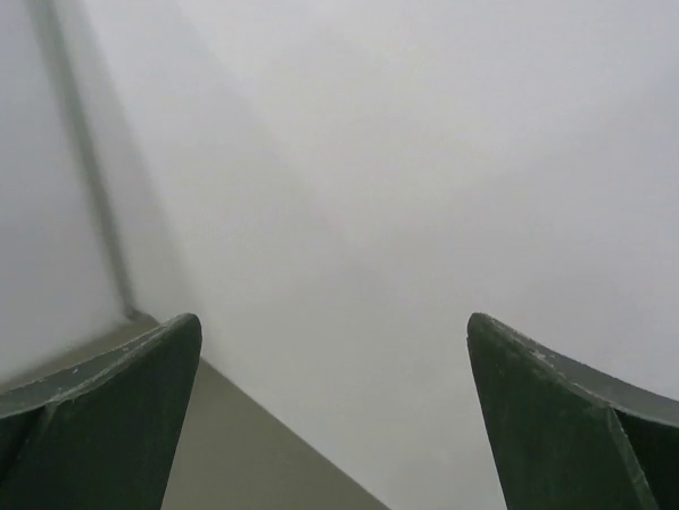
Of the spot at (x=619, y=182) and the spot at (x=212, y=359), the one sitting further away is the spot at (x=212, y=359).
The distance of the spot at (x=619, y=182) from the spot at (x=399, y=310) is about 238 mm.
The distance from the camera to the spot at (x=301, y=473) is 643 mm.
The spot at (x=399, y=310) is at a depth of 464 mm.
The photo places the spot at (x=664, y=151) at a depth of 264 mm.
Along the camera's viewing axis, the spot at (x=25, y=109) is 762 mm out.
